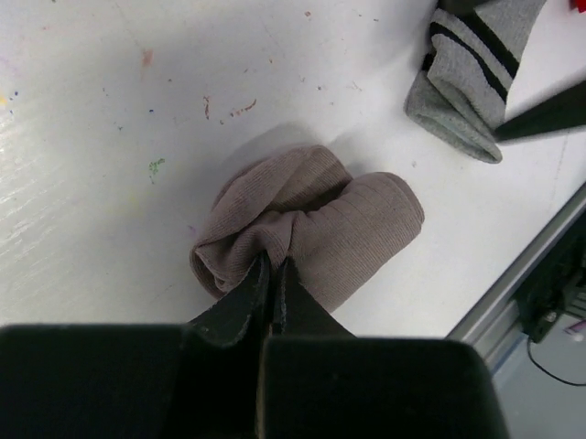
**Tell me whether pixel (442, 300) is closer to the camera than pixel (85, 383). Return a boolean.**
false

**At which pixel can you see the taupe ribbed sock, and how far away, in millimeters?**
(320, 230), 148 millimeters

